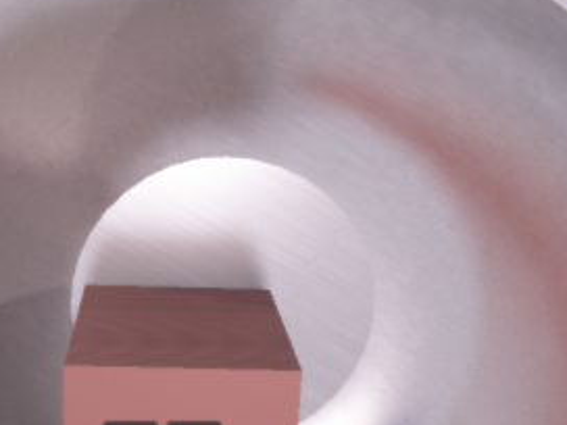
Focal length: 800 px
Q: What distance separates the block seen at <188, 378> from the camera? Roughly is fine. Write numbers in words.
A: Fifteen centimetres.
Q: What distance separates the spot at pixel <124, 276> from the camera? Roughly is fine. Write numbers in words.
A: Nineteen centimetres.
Q: What distance separates the bowl seen at <313, 165> from the camera? Roughly is fine. Write numbers in words.
A: Nineteen centimetres.
Q: What distance separates the spot at pixel <128, 307> from the camera? Roughly is fine. Write numbers in words.
A: Eighteen centimetres.
Q: What distance separates the spot at pixel <115, 130> from the camera? Roughly is fine. Write numbers in words.
A: Eighteen centimetres.
Q: What distance separates the spot at pixel <69, 226> from the camera? Roughly is fine. Write numbers in words.
A: Nineteen centimetres.
Q: What's the z-distance of the spot at pixel <32, 423> from the camera? Roughly is fine. Write numbers in words.
A: Nineteen centimetres.
